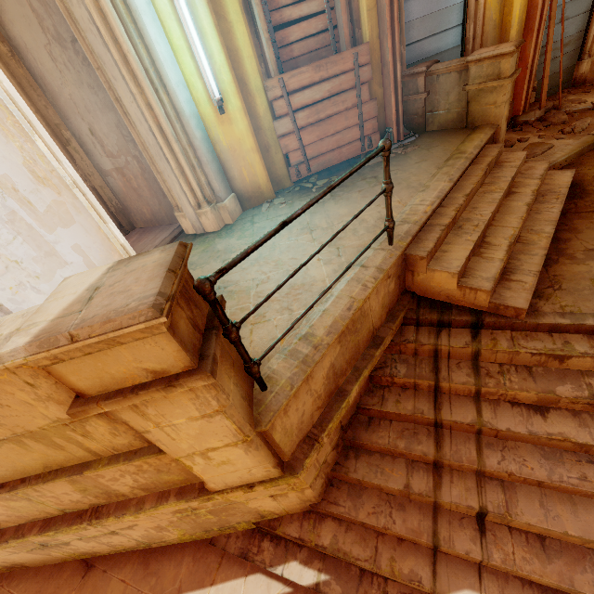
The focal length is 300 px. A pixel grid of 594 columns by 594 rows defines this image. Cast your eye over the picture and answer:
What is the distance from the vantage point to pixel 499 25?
5012mm

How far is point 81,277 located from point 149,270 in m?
0.47

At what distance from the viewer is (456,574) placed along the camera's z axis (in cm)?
254

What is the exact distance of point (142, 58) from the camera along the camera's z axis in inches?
133

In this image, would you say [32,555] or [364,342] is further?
[32,555]

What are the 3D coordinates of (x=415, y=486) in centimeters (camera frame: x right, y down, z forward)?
(110, 176, 276)

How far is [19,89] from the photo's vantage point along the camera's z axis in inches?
162

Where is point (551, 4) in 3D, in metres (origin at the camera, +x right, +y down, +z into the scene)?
(4.05, -4.66, 4.72)

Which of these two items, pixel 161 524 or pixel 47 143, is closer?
pixel 47 143

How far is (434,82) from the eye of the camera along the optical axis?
4.88 metres

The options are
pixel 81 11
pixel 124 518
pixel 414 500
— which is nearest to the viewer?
pixel 124 518

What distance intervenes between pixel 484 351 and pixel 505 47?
4.30 meters

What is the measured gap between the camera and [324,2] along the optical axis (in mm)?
4172

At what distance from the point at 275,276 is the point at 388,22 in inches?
162

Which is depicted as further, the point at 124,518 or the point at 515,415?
the point at 515,415

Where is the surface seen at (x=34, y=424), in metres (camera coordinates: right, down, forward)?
(-1.56, 0.76, 1.77)

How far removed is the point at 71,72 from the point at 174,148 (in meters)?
1.75

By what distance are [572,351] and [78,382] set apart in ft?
11.9

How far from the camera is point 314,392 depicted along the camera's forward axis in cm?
241

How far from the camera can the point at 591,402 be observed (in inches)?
97.0

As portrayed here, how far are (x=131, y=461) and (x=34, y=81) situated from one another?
5422mm

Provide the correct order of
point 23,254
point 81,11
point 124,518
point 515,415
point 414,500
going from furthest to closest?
point 81,11
point 414,500
point 515,415
point 124,518
point 23,254

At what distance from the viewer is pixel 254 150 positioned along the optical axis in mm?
4496
